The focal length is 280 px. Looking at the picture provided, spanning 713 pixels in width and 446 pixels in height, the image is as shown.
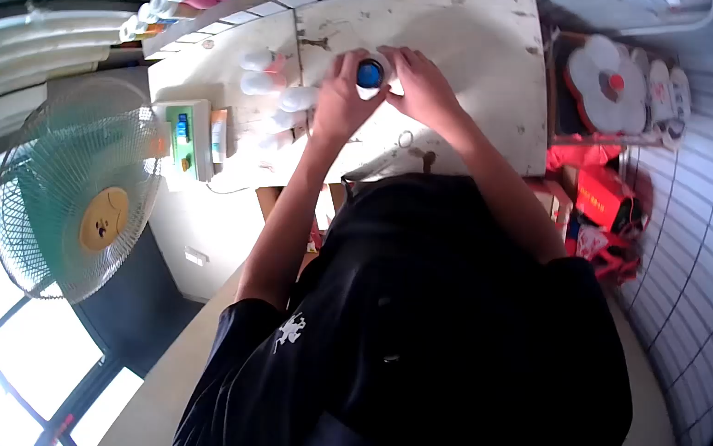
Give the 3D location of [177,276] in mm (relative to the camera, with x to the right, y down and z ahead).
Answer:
(-1486, 479, 1995)

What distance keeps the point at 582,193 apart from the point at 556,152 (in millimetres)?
211

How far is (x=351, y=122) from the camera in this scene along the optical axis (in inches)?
14.72

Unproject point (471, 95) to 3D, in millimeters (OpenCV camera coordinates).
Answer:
(217, -233, 459)

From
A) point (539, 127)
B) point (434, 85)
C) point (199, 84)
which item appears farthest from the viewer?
point (199, 84)

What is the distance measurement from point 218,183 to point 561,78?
1.205 m

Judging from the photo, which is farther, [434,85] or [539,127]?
[539,127]

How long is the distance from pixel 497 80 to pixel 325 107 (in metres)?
0.337

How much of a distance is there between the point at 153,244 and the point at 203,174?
1.793m

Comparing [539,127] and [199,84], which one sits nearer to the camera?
[539,127]

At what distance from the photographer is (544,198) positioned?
101.6cm

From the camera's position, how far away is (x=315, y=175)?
0.371m

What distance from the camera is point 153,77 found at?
0.565 meters

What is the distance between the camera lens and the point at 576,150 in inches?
36.84

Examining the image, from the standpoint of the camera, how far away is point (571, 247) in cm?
113.9

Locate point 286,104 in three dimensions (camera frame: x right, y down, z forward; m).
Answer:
(-0.118, -0.198, 0.438)

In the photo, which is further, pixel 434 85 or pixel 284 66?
pixel 284 66

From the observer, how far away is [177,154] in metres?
0.590

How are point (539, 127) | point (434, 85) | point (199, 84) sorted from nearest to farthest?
1. point (434, 85)
2. point (539, 127)
3. point (199, 84)

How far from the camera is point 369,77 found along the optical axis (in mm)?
358

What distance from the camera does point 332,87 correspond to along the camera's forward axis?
357 millimetres

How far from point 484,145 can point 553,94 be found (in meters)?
0.422

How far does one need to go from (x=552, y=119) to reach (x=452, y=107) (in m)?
0.431
